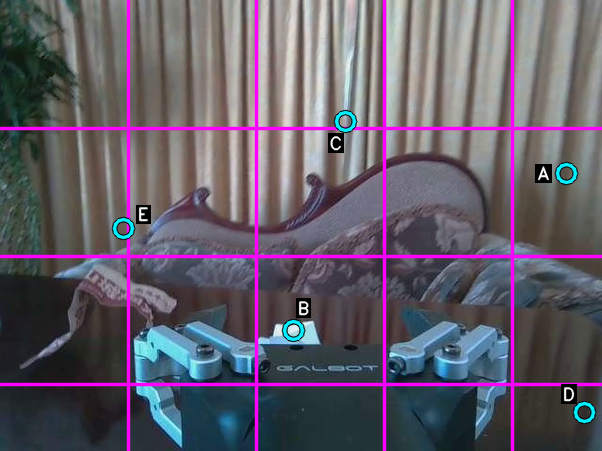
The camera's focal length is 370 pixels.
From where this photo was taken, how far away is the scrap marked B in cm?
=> approx. 42.5 cm
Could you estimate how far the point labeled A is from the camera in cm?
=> approx. 210.6 cm
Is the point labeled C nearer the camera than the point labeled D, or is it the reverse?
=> the point labeled D
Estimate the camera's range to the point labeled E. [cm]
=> approx. 250.1 cm
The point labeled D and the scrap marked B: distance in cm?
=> approx. 28.7 cm
